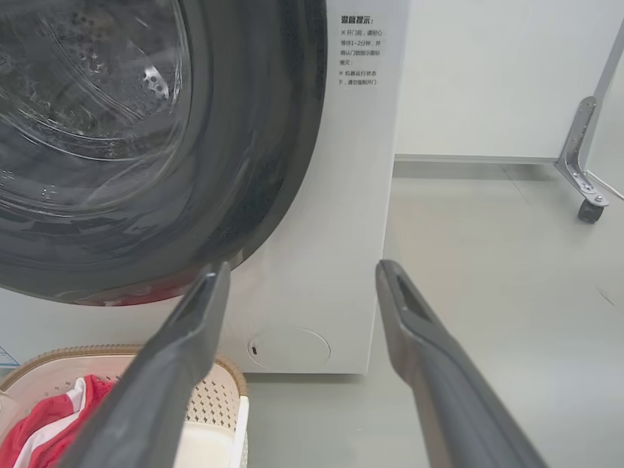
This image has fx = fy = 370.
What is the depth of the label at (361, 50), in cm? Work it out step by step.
Actual size ~ 3.2 cm
Edges: (339, 50), (383, 51)
Size in the image = sqrt((383 - 339)**2 + (51 - 50)**2) = 44 px
Distance from the camera = focal length * actual size / size in the image = 370 * 3.2 / 44 = 26.9 cm
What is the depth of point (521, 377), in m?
0.555
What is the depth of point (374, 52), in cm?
26.4
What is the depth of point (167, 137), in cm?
31.8
